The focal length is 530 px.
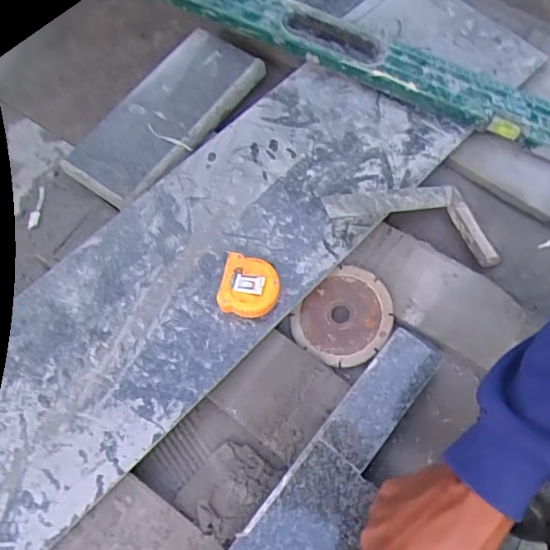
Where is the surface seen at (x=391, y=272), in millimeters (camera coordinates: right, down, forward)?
(124, -3, 567)

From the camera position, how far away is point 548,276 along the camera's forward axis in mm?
598

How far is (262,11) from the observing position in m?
0.612

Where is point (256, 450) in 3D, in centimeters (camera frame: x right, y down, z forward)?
(-1.8, 17.0, 51.4)

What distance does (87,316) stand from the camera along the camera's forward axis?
20.93 inches

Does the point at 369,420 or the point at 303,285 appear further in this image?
the point at 303,285

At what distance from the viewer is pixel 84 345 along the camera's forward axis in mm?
520

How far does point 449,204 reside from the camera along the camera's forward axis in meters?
0.606

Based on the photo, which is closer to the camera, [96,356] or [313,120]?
[96,356]

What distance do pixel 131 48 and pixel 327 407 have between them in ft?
4.535

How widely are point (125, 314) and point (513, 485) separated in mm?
371

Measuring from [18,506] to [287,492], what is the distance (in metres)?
0.237

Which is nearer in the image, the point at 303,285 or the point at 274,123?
the point at 303,285

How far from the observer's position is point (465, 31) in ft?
2.239

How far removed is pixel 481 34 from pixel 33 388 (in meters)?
0.674

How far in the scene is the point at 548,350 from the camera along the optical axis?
0.353 m

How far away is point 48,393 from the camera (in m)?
0.504

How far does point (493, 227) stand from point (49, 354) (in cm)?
49.4

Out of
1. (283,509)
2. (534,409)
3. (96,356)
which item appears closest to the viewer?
(534,409)

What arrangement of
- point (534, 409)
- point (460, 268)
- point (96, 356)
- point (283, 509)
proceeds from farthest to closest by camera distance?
point (460, 268) → point (96, 356) → point (283, 509) → point (534, 409)

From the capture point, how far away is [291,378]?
0.532 meters

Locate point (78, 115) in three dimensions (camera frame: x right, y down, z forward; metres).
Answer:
(-0.560, -0.454, 1.512)

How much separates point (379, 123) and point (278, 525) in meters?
0.445
